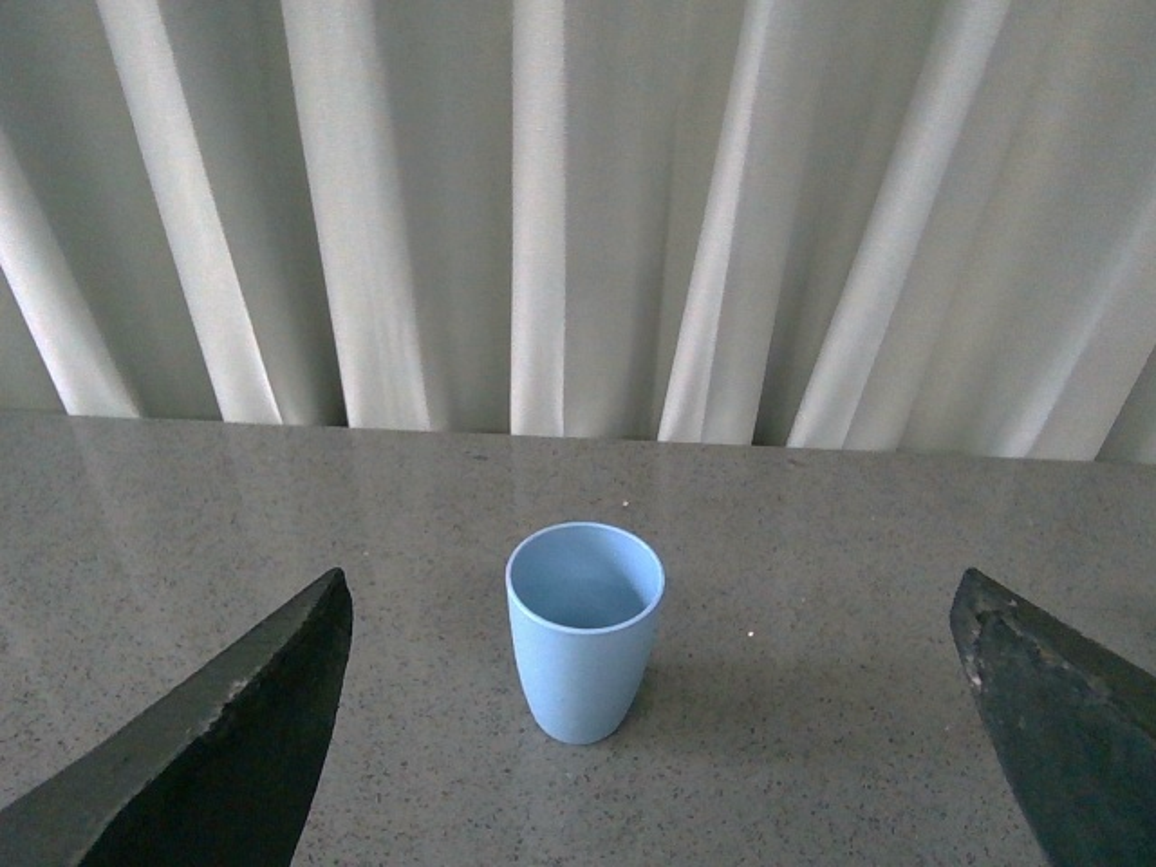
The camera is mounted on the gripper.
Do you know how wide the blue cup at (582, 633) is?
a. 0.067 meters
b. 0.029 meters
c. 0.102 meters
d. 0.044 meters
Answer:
a. 0.067 meters
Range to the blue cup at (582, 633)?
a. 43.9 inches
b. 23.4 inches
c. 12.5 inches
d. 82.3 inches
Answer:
c. 12.5 inches
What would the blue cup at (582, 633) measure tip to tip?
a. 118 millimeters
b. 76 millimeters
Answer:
a. 118 millimeters
